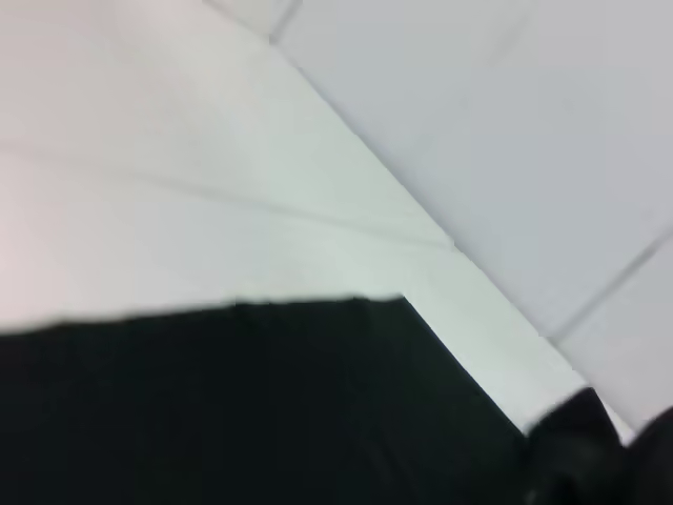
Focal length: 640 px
Query: Point [145, 253] vs point [43, 465]: is the first one nearer the camera?
Result: No
Query: Point [130, 412] vs point [636, 222]: is the first one nearer the camera?
Result: Yes
Query: Point [272, 467] vs point [348, 374]: is the first one nearer the camera?
Result: Yes
Query: I want to know how far point [162, 136] is from the camera.
Result: 59.8 centimetres
Query: What is the distance between point [43, 465] and point [145, 253], measured point to point?
Result: 19.1 centimetres
